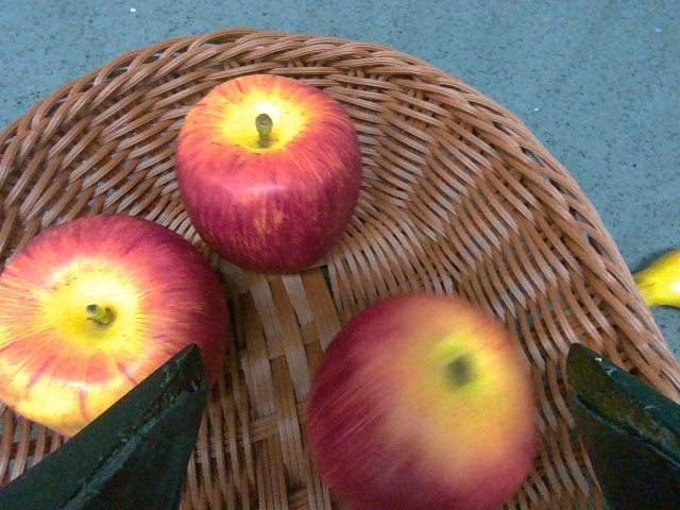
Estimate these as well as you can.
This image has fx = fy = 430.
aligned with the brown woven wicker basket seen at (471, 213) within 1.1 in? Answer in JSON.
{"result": false}
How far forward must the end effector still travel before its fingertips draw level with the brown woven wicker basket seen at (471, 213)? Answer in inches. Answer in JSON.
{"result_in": 4.0}
